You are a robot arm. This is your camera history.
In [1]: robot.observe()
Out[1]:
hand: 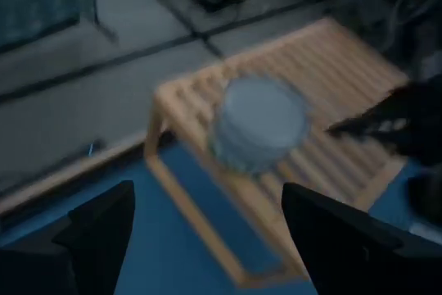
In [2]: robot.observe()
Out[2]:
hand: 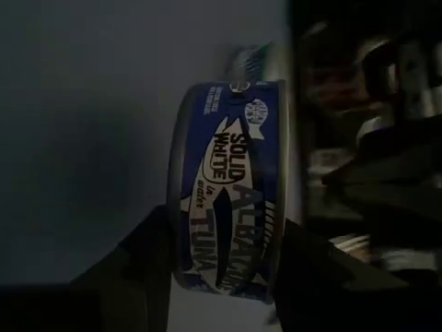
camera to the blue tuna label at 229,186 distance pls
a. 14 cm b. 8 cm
b.
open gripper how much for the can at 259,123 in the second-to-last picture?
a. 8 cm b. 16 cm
a.
